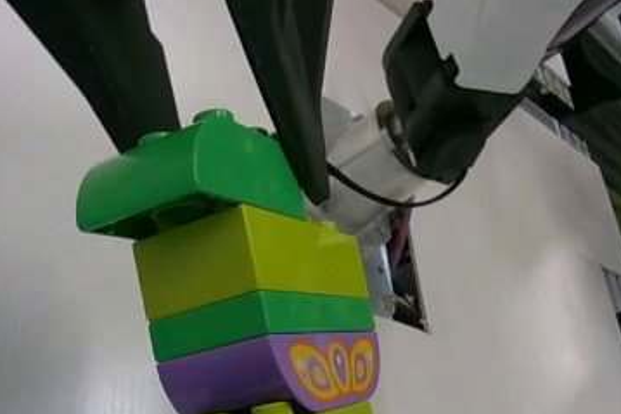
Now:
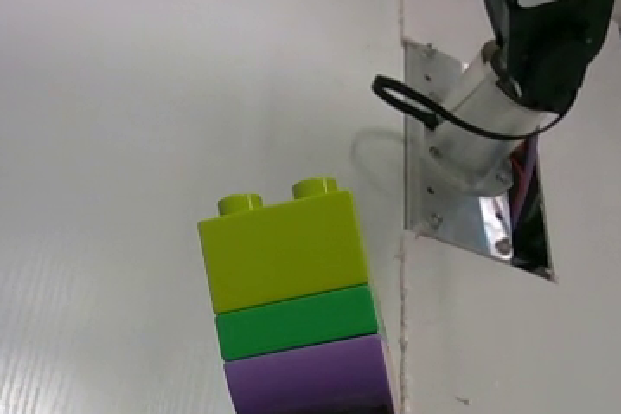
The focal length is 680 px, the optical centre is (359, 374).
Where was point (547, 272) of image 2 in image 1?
[422, 323]
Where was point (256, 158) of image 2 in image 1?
hidden
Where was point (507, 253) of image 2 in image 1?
[391, 309]
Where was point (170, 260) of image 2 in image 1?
[77, 346]
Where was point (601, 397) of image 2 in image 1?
out of view
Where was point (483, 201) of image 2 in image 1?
[364, 253]
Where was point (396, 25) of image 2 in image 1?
hidden
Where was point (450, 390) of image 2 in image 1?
out of view
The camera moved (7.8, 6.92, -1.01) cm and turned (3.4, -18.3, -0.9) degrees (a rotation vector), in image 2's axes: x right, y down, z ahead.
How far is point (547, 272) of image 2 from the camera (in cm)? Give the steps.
Same point in image 1: (422, 323)
Lens distortion: small
Corrected for the turn = (422, 323) rotated by (-3.4, 18.3, 0.9) degrees = (656, 364)
Shift in x = 656 - 547 = 109 px
Pixels from centre = 656 - 359 = 297 px
Depth = (focal length × move right - pixels from centre × move ahead) / shift = (680 × 7.8 - 297 × (-1.01)) / 109 = (5304 - (-299.97)) / 109 = 5603.97 / 109 = 51.4 cm
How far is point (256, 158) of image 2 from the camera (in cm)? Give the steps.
Same point in image 1: hidden, so can't triangulate
Estimated depth ≈ 43.8 cm
